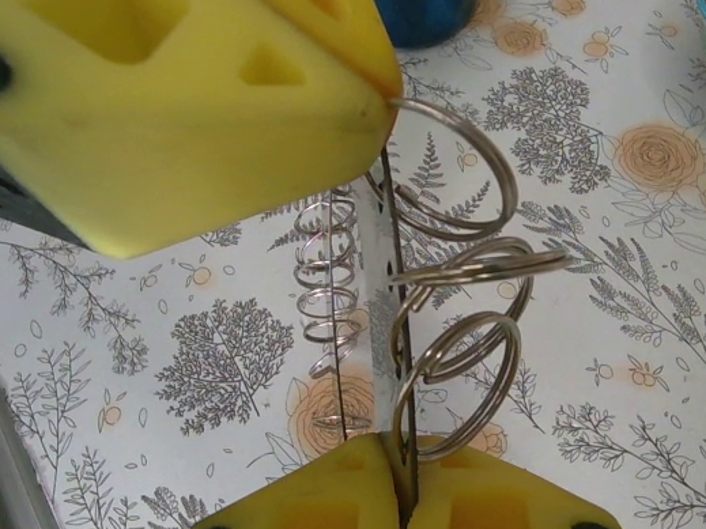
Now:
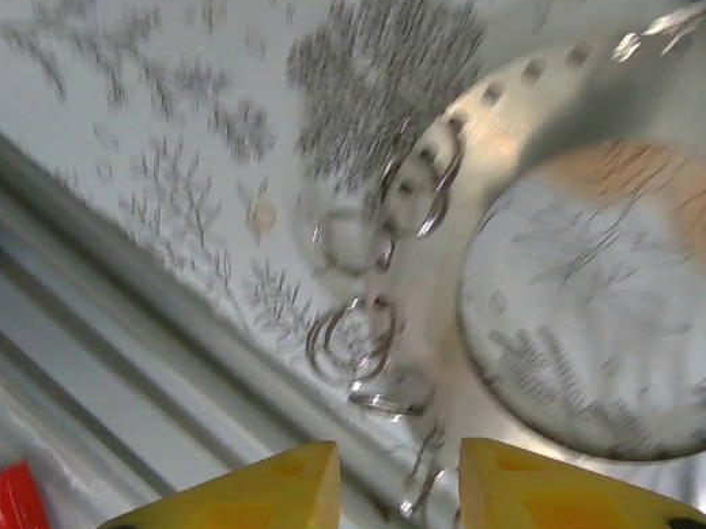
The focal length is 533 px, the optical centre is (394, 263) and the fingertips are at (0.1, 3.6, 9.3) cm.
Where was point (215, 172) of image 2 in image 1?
[95, 376]
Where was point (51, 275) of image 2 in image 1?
out of view
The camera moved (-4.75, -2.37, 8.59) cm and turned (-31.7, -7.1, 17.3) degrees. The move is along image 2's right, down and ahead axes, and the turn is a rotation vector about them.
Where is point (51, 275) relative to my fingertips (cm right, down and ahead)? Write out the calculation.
Same point in image 1: out of view, so can't triangulate
Estimated depth ≈ 19.5 cm
Right of the camera ≈ -12.7 cm
Down from the camera ≈ 0.4 cm
Offset = (right, down, depth) − fingertips = (-12.7, 0.4, 19.5) − (0.1, 3.6, 9.3) = (-12.8, -3.2, 10.2) cm
If I closed now, would that point be between the fingertips? no
